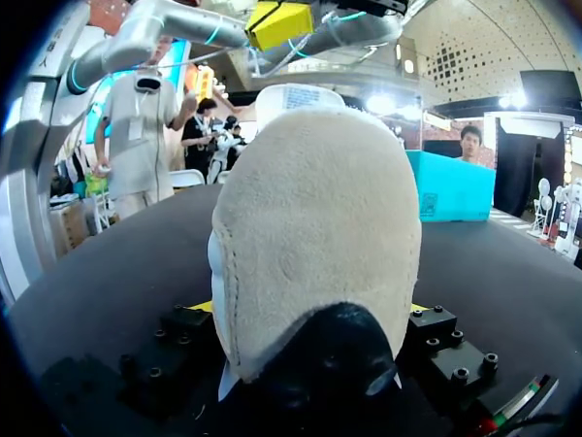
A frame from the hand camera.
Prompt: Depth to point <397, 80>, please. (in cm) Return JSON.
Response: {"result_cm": 463.6}

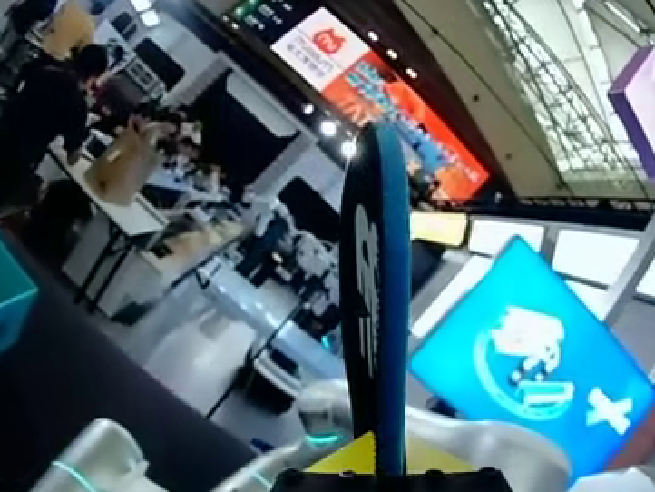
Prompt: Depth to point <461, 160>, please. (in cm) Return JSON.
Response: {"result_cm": 671.3}

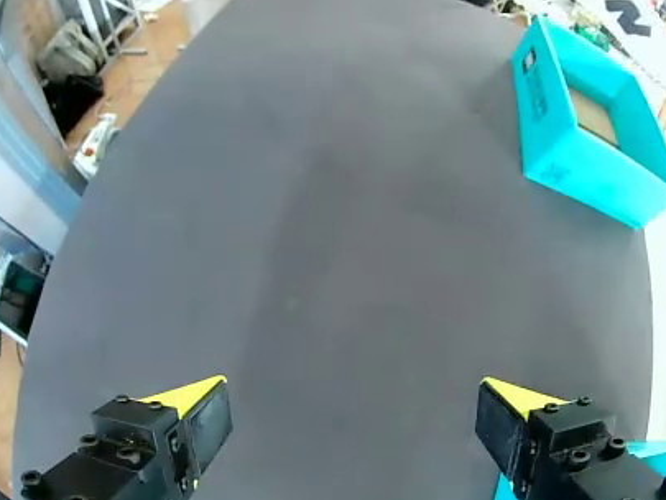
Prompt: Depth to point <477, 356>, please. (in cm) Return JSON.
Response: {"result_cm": 38.4}

